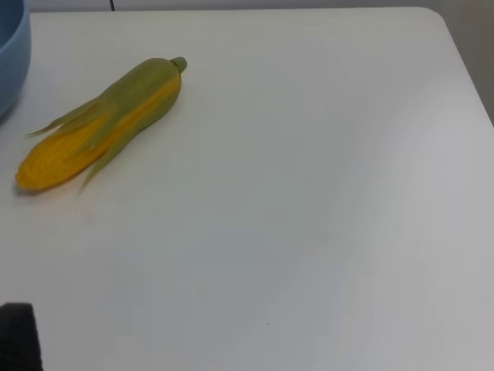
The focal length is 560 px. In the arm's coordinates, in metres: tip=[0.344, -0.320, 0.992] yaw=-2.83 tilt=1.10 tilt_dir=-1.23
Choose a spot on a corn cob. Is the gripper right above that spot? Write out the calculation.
Corn cob: pixel (97, 130)
Going straight down, the gripper lands: below the picture
Error right in the picture ~ -0.149 m
Error up in the picture ~ 0.296 m
Picture right, in the arm's axes = (cos(yaw), sin(yaw)) = (cos(-2.83), sin(-2.83)) = (-0.952, -0.307)
Picture up, in the arm's axes = (-sin(yaw), cos(yaw)) = (0.307, -0.952)
Move = error right * picture right + error up * picture up = -0.149 * (-0.952, -0.307) + 0.296 * (0.307, -0.952) = (0.233, -0.236) m
New position = tip + move = (0.344, -0.320) + (0.233, -0.236) = (0.577, -0.556) m
Distance to move = sqrt(0.233**2 + (-0.236)**2) = 0.332 m
Lined up (within 0.02 m)? 0.332 >= 0.02, so no
